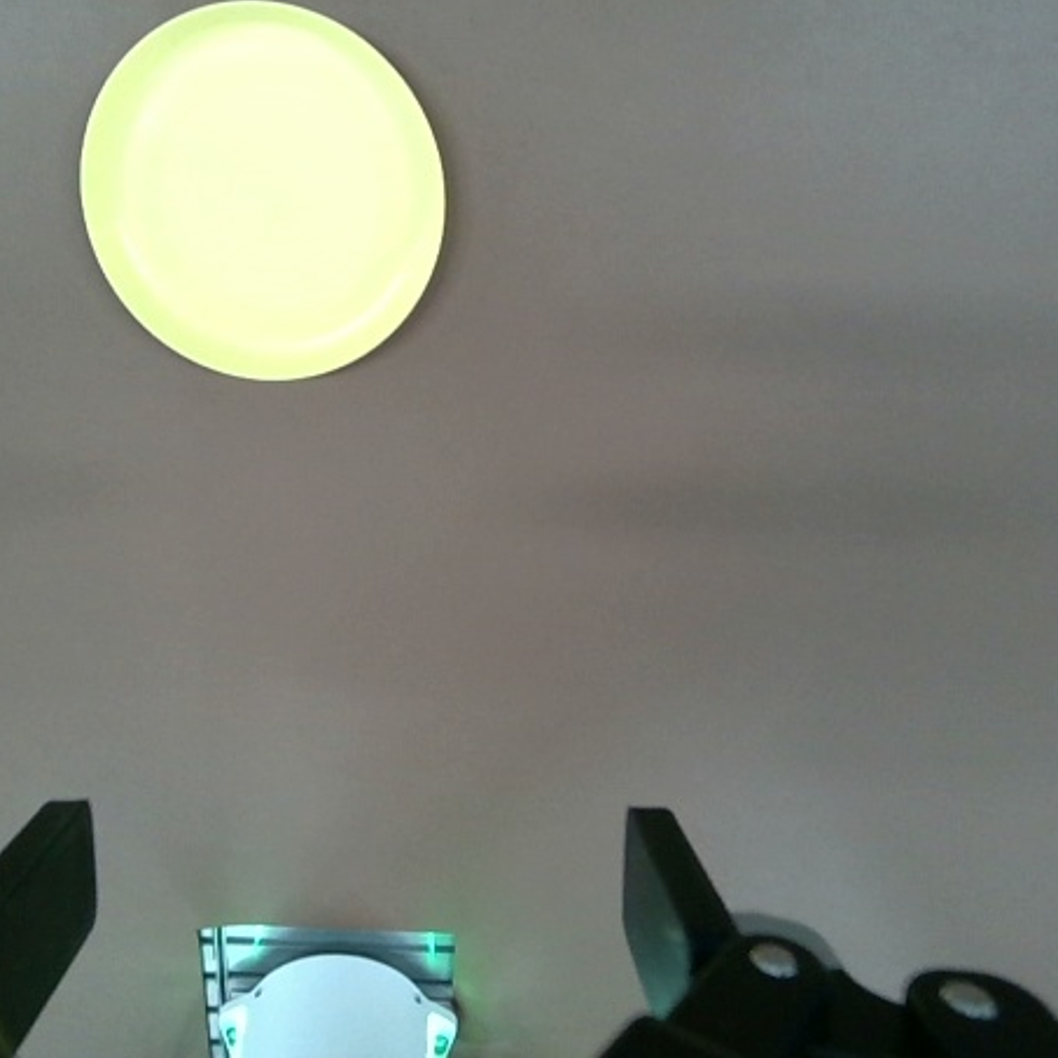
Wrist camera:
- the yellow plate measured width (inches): 7.3
